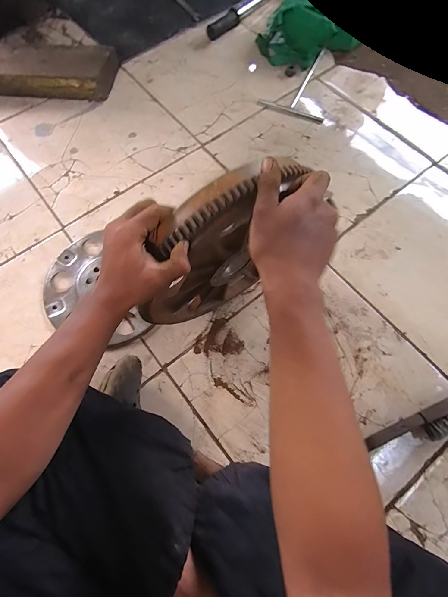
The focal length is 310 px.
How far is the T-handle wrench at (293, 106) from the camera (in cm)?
85.9
